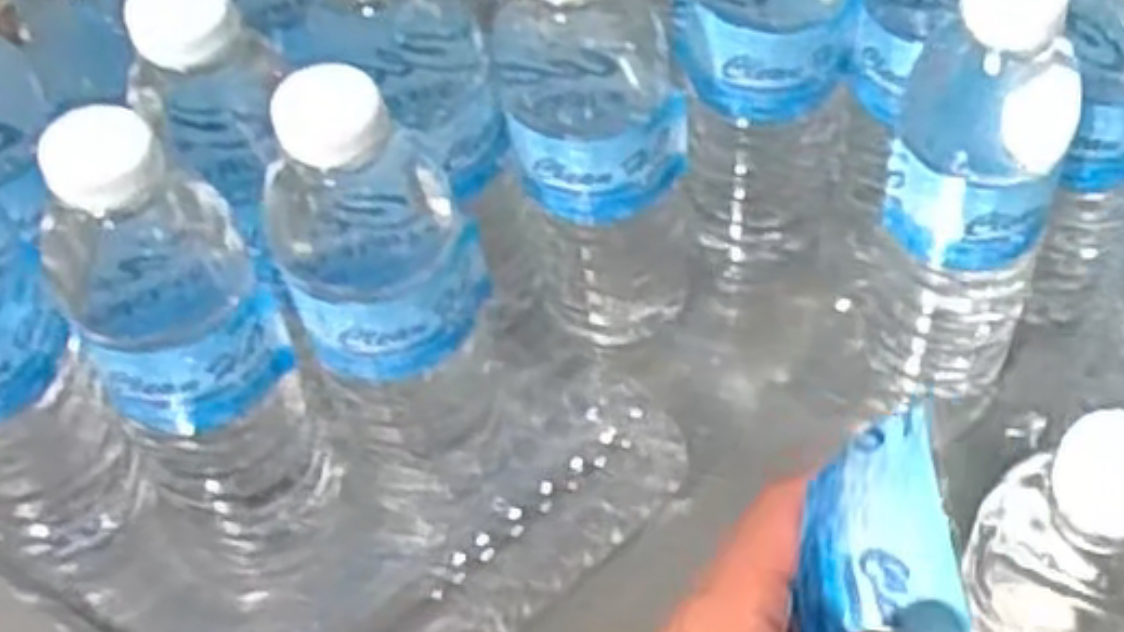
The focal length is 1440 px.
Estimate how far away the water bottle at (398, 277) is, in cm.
49.8
